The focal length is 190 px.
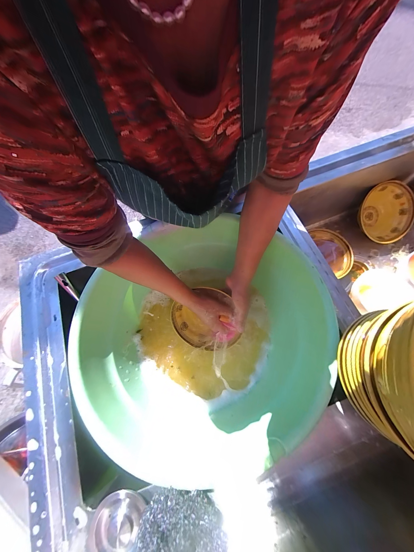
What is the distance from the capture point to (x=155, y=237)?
0.438 metres

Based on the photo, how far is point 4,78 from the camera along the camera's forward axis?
10.8 centimetres

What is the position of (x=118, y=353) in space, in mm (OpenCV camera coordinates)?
(-201, 175, 437)

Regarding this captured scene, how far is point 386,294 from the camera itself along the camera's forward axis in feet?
1.948

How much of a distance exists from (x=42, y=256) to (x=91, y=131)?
394 millimetres

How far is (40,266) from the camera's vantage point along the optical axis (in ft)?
1.379

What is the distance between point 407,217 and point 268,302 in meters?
0.550

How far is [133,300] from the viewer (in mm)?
495

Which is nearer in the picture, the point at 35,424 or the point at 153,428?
the point at 35,424

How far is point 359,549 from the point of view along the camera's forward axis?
8.38 inches

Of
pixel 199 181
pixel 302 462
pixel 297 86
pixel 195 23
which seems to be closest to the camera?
pixel 195 23

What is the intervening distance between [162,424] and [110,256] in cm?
38.7

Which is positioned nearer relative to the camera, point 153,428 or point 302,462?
point 302,462

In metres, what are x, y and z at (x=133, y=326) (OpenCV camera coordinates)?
(-0.190, 0.131, 0.500)

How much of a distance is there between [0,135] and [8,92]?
0.027 metres

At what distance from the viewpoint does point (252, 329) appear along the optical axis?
51.4 centimetres

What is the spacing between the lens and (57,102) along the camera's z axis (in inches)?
5.12

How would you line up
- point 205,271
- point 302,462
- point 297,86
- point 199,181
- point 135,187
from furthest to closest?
1. point 205,271
2. point 302,462
3. point 199,181
4. point 135,187
5. point 297,86

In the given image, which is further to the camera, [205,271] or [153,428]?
[205,271]

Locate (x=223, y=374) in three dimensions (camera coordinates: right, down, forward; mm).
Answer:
(43, 250, 489)

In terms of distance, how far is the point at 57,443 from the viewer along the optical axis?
315 millimetres

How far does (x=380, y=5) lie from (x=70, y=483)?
633mm

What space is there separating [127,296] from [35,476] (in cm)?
32.1
